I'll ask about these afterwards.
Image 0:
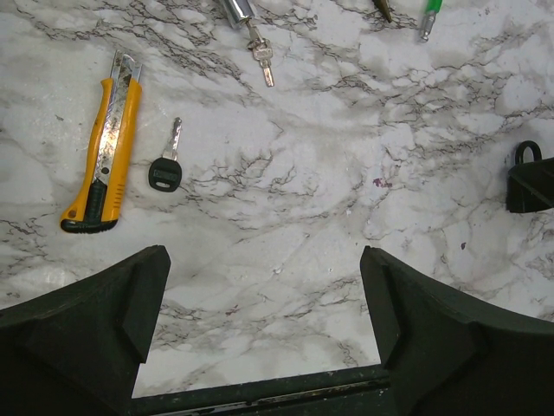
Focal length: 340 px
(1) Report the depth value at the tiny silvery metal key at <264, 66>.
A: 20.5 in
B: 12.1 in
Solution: B
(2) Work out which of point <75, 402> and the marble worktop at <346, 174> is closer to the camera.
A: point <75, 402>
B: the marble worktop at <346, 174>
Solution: A
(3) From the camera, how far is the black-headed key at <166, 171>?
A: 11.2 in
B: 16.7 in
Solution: A
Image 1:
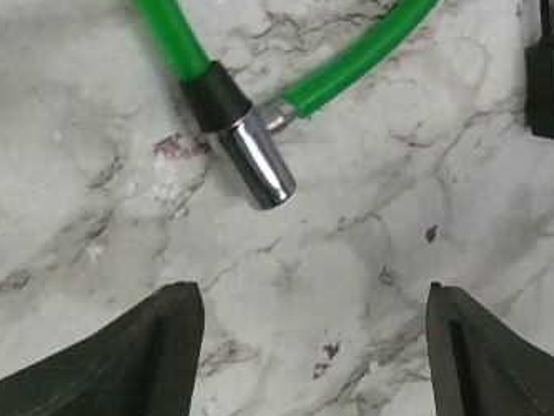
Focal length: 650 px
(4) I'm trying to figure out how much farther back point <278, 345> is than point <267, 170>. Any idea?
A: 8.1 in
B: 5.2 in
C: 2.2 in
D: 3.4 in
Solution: C
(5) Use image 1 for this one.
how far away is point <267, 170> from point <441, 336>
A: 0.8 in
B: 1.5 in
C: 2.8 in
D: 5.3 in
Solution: D
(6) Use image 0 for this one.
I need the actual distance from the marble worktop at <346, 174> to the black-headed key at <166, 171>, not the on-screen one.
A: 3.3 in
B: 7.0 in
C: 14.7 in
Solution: B
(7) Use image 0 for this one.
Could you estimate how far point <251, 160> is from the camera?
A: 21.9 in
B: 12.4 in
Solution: B
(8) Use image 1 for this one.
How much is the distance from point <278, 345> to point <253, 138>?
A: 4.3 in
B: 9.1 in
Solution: A
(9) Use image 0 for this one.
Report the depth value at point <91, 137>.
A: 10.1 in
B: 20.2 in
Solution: A
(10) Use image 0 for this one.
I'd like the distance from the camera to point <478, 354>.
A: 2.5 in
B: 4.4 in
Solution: A
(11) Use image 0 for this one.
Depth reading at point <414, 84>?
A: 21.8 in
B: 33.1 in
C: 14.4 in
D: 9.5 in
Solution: C
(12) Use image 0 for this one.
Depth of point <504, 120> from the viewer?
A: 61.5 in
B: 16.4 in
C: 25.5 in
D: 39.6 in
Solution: B
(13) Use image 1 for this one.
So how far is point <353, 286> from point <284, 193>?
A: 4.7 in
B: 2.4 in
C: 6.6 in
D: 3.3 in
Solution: D
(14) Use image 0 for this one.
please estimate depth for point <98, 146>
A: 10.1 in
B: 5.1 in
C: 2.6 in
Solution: A
